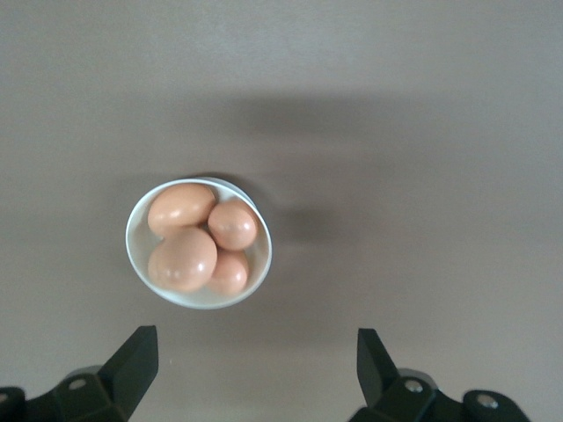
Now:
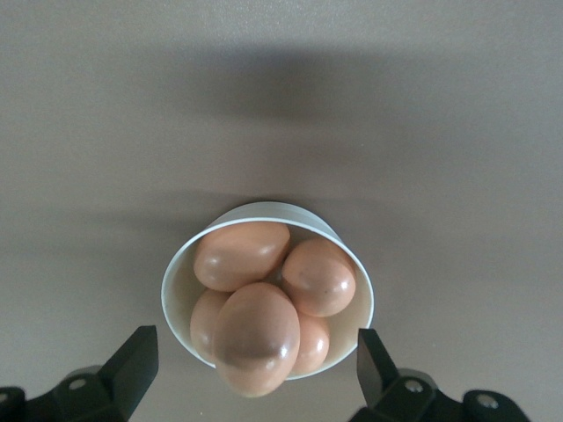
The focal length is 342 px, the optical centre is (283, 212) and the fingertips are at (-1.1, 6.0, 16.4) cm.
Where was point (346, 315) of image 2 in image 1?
[258, 254]
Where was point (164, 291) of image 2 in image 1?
[128, 240]
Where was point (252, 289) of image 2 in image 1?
[184, 230]
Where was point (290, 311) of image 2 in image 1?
[209, 243]
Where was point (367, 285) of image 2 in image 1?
[264, 228]
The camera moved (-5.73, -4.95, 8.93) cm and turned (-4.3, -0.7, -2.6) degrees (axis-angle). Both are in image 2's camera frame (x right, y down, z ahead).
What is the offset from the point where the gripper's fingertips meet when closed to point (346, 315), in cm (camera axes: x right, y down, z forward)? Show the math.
Same point in image 1: (258, 254)
Lens distortion: small
Without the rotation = (258, 254) rotated by (4.3, 0.7, 2.6) degrees = (261, 227)
Disparity in y = 227 - 315 = -88 px
Pixels from centre = 227 - 212 = 15 px
Depth = (focal length × move down - pixels from centre × move ahead) / disparity = (342 × (-4.95) - 15 × 8.93) / (-88) = (-1692.9 - 133.95) / (-88) = -1826.85 / (-88) = 20.8 cm
Right of the camera = (x - centre x) × depth / focal length = (346 - 283) × 20.8 / 342 = 3.8 cm
Down from the camera = (y - centre y) × depth / focal length = (315 - 212) × 20.8 / 342 = 6.3 cm
From the fingertips = (right, down, depth) - fingertips = (3.8, 6.3, 20.8) - (-1.1, 6.0, 16.4) = (4.9, 0.3, 4.4) cm
Between the fingers? no
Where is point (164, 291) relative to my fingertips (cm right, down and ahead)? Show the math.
Same point in image 1: (128, 240)
Lens distortion: small
Without the rotation = (128, 240) rotated by (4.3, 0.7, 2.6) degrees = (133, 207)
Disparity in y = 207 - 291 = -84 px
Pixels from centre = 207 - 212 = -5 px
Depth = (focal length × move down - pixels from centre × move ahead) / disparity = (342 × (-4.95) - (-5) × 8.93) / (-84) = (-1692.9 - (-44.65)) / (-84) = -1648.25 / (-84) = 19.6 cm
Right of the camera = (x - centre x) × depth / focal length = (164 - 283) × 19.6 / 342 = -6.8 cm
Down from the camera = (y - centre y) × depth / focal length = (291 - 212) × 19.6 / 342 = 4.5 cm
From the fingertips = (right, down, depth) - fingertips = (-6.8, 4.5, 19.6) - (-1.1, 6.0, 16.4) = (-5.7, -1.5, 3.2) cm
Between the fingers? no
